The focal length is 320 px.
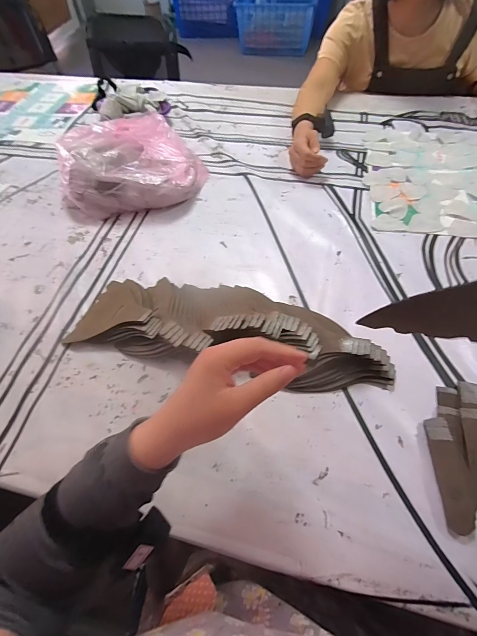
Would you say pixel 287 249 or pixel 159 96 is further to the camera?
pixel 159 96

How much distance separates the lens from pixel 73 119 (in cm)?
101.0

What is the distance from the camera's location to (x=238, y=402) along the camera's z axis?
270 millimetres

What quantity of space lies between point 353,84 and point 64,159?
0.895 m

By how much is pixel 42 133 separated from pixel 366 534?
1.245m

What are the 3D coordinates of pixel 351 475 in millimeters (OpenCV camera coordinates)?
(140, 196, 405)

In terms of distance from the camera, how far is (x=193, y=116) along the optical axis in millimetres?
983

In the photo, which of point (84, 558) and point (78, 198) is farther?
point (78, 198)

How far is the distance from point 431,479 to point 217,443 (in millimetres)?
268

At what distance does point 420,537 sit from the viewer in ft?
1.210

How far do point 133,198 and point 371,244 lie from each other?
49.9 cm

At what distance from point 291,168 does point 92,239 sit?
1.622 ft

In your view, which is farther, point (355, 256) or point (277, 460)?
point (355, 256)

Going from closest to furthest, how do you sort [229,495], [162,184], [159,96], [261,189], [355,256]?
[229,495]
[355,256]
[162,184]
[261,189]
[159,96]

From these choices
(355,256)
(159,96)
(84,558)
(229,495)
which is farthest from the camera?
(159,96)

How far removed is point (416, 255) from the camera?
1.949ft

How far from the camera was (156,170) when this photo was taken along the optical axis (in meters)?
0.687

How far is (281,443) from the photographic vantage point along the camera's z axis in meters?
0.428

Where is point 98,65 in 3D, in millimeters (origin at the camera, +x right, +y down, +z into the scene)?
(-797, -1441, 1852)

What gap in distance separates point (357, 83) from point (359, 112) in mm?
142

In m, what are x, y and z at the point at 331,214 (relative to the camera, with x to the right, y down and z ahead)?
(0.195, -0.216, 0.677)

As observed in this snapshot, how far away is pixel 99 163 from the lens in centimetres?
68.1

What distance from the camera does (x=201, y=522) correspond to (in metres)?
0.383
